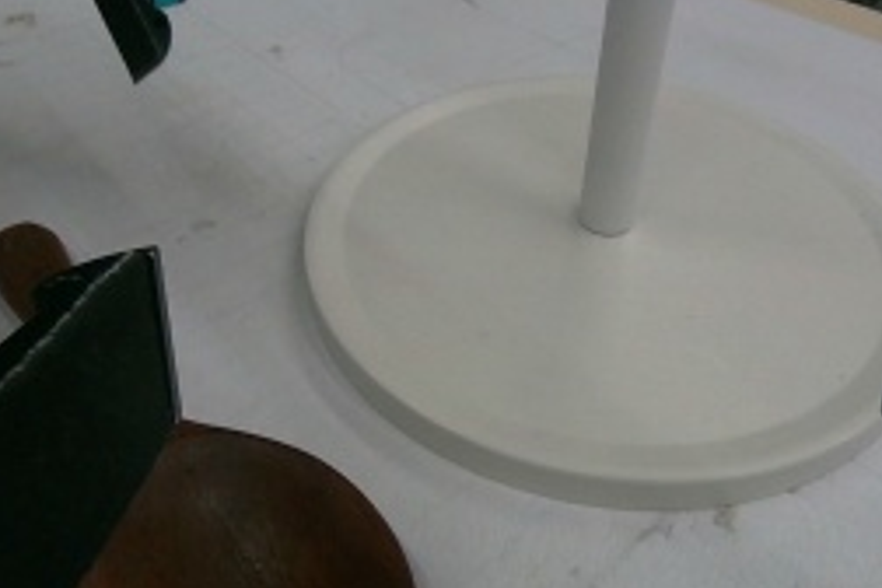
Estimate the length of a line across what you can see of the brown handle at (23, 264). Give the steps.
Physical span ≈ 2.4 cm
Edges: (0, 288), (52, 236)
Apparent span = √((52 − 0)² + (288 − 236)²) = 74 px
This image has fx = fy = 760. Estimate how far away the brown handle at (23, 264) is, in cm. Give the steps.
Distance = focal length × physical span ÷ apparent span = 760 × 2.4 ÷ 74 = 24.6 cm
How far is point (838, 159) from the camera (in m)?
0.290
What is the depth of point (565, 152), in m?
0.296
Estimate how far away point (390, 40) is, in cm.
40.0
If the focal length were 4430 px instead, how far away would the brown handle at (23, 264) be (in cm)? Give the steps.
Distance = focal length × physical span ÷ apparent span = 4430 × 2.4 ÷ 74 = 143.7 cm
